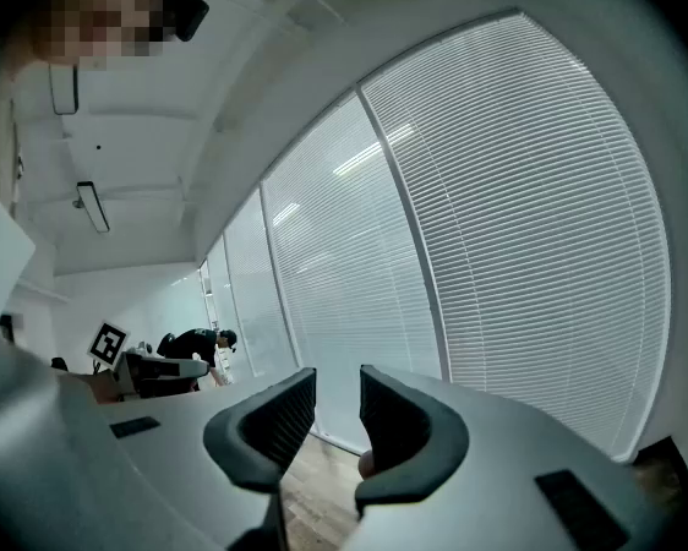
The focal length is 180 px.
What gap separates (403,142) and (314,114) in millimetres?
724

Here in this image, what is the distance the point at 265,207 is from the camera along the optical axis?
4.834ft

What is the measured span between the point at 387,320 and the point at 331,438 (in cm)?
123.3

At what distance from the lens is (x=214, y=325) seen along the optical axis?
9.861 ft

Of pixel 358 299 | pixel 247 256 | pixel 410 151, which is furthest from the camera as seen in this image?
pixel 247 256

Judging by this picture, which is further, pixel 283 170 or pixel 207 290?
pixel 207 290

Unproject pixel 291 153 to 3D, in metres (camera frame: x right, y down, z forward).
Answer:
(-0.393, -0.931, 1.242)

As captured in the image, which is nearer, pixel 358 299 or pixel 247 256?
pixel 358 299

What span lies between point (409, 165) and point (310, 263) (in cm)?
81.1

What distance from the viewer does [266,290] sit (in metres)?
1.559

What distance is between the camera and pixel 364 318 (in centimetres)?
99.5

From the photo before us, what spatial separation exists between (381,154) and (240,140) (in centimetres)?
107.8

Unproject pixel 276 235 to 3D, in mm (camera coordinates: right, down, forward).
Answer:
(-542, -320, 1415)

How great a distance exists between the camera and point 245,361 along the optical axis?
2123 mm

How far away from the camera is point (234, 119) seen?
93.0 centimetres

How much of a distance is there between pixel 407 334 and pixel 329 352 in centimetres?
55.9

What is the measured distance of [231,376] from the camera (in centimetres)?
267.3

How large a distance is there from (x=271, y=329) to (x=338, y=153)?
149.9 centimetres

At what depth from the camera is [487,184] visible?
0.584m

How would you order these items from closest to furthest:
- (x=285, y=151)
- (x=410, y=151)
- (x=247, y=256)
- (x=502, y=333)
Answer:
(x=502, y=333)
(x=410, y=151)
(x=285, y=151)
(x=247, y=256)

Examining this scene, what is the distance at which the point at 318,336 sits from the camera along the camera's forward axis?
1.220m

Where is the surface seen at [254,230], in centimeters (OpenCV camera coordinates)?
(-84.6, -42.4, 162.1)

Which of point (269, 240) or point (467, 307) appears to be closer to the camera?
point (467, 307)
